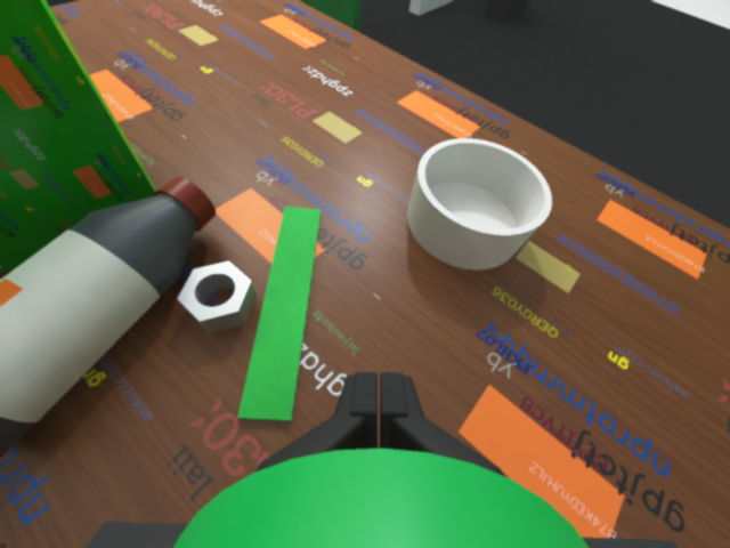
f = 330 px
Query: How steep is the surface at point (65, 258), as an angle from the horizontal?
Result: 6°
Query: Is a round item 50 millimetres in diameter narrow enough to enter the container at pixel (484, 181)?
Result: yes
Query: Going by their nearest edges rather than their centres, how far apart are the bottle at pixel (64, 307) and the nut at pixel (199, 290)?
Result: 6 millimetres
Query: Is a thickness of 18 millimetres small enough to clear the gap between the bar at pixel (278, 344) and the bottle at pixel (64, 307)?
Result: yes
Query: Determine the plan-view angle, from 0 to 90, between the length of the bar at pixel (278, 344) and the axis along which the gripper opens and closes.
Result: 89°
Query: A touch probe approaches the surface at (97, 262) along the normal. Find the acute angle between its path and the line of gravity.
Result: 29°
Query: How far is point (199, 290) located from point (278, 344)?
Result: 52 millimetres
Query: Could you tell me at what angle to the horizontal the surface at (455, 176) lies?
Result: 86°
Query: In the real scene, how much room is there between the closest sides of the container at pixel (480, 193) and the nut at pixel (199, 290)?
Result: 110 millimetres
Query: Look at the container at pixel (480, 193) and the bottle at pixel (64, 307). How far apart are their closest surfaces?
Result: 123 millimetres
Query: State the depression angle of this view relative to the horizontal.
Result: 58°
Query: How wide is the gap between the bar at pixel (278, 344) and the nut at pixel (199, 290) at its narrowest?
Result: 6 millimetres
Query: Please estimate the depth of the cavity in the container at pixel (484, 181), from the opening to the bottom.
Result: 35 millimetres
